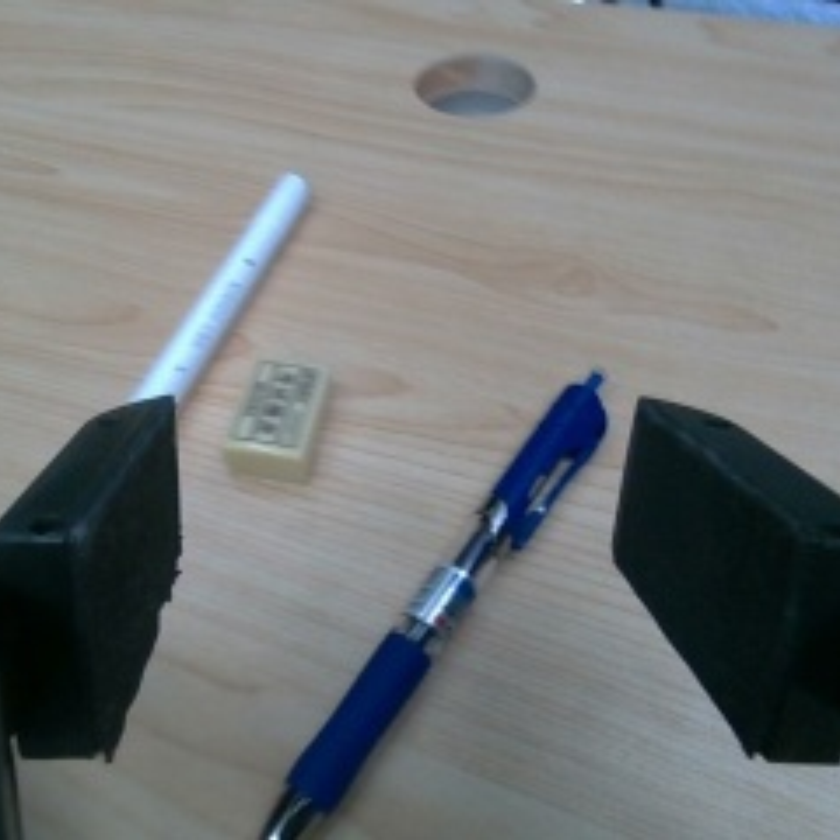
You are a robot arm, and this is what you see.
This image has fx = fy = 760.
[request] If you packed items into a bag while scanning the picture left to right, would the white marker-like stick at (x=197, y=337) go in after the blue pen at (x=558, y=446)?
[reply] no
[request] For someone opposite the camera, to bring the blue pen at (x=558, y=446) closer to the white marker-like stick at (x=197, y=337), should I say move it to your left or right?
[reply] right
